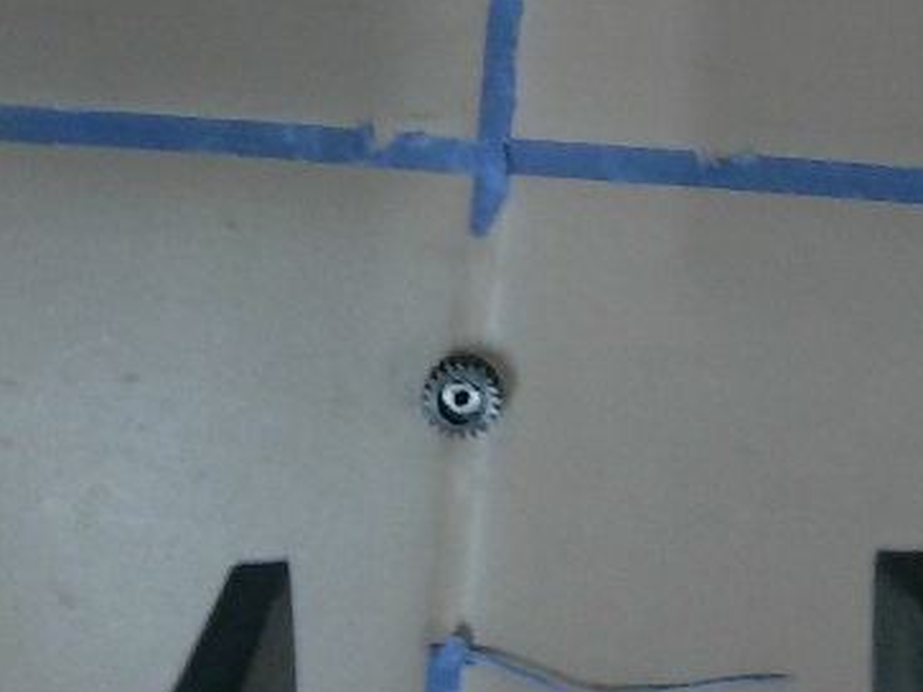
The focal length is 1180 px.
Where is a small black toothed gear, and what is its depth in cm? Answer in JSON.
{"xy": [466, 395], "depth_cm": 32.9}
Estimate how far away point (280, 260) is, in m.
0.33
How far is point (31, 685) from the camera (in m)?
0.34
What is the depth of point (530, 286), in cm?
32.7
